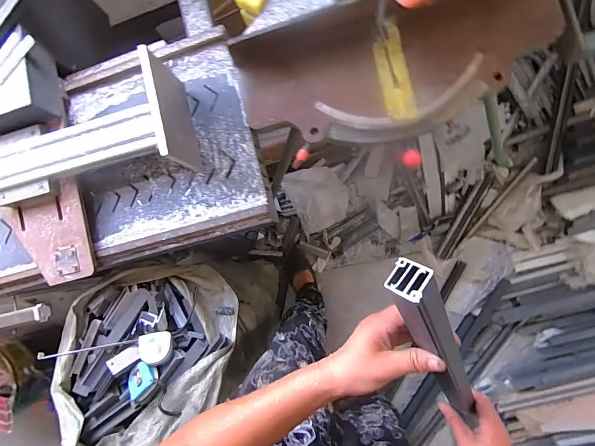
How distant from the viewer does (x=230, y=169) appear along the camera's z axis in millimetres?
695

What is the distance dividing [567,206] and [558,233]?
92 mm

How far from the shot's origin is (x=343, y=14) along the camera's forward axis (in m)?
0.647

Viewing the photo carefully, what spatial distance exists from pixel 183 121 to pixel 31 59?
0.320 m

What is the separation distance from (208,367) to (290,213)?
2.151 feet

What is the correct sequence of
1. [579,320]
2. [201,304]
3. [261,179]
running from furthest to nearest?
[579,320], [201,304], [261,179]

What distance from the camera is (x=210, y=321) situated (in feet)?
2.681

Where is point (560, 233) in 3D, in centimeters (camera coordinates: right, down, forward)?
(87.5, 3.5, 124.5)

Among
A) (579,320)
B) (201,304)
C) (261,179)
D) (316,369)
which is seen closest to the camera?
(316,369)

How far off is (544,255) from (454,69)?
91.0cm

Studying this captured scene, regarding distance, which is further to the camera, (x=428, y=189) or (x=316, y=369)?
(x=428, y=189)

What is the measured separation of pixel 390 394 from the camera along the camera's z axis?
128.6 centimetres

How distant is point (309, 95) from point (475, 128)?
757mm

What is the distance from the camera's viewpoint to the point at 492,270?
127.1 centimetres

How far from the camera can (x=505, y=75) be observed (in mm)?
647

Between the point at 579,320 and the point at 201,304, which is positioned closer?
the point at 201,304

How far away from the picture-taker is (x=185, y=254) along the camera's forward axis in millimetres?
1398

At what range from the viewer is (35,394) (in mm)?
1226

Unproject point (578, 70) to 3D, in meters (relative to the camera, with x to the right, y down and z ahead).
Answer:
(0.941, -0.515, 1.260)

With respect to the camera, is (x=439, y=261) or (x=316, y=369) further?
(x=439, y=261)

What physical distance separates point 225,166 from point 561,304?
1227 mm

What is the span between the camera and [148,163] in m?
0.721

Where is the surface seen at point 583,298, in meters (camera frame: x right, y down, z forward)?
(0.940, 0.248, 1.237)
